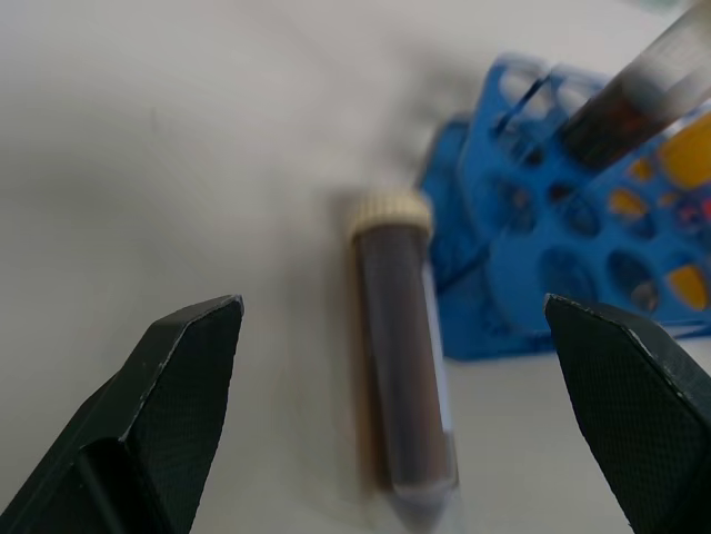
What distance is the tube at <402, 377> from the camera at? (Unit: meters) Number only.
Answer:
0.153
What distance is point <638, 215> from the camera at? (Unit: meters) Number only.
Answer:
0.206
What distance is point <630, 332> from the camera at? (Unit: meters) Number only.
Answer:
0.071
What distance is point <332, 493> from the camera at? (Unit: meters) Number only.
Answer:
0.146
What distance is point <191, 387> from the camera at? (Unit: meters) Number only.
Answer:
0.073
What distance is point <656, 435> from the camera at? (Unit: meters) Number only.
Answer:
0.064
